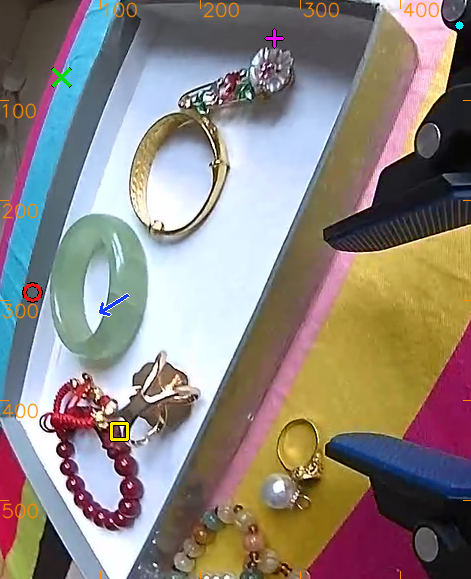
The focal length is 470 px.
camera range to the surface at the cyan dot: 6.9 centimetres
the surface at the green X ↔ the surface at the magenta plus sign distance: 22.7 centimetres
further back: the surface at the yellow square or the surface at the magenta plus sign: the surface at the yellow square
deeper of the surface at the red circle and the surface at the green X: the surface at the green X
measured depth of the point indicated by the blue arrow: 25.9 centimetres
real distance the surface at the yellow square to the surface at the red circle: 10.8 centimetres
